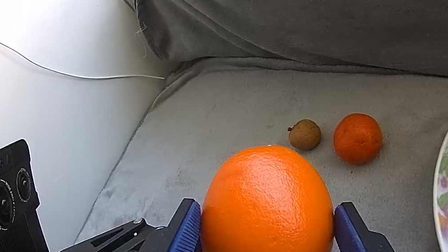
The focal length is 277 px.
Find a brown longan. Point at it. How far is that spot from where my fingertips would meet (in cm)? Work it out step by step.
Where the fingertips would meet: pixel (267, 212), depth ~ 12.9 cm
Brown longan: pixel (304, 134), depth ~ 23.9 cm
Ahead = object depth - fingertip depth = 23.9 - 12.9 = 11.0 cm
Right of the fingertips ~ 3.4 cm
Down from the fingertips ~ -3.8 cm
Straight-line distance = sqrt(ahead**2 + right**2 + down**2) = sqrt(11.0**2 + 3.4**2 + (-3.8)**2) = 12.1 cm
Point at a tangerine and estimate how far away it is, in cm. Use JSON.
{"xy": [357, 137], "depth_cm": 19.8}
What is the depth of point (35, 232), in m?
0.10
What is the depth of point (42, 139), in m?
0.34
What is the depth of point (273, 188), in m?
0.11
